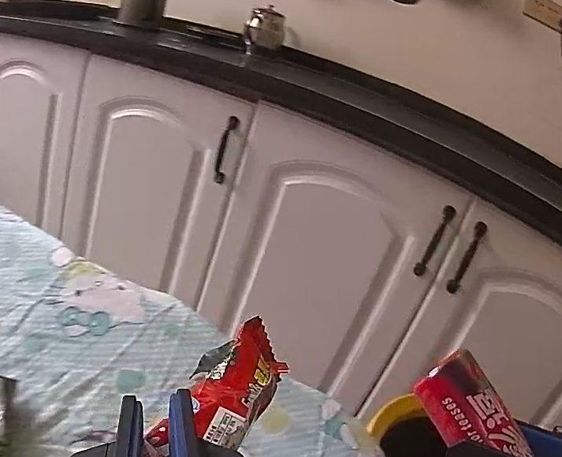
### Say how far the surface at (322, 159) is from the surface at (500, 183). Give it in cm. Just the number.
30.1

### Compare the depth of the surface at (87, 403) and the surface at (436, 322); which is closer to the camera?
surface at (87, 403)

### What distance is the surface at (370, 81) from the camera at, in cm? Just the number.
128.6

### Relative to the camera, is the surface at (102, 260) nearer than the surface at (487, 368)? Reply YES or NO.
NO

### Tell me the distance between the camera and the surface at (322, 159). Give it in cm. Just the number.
82.2

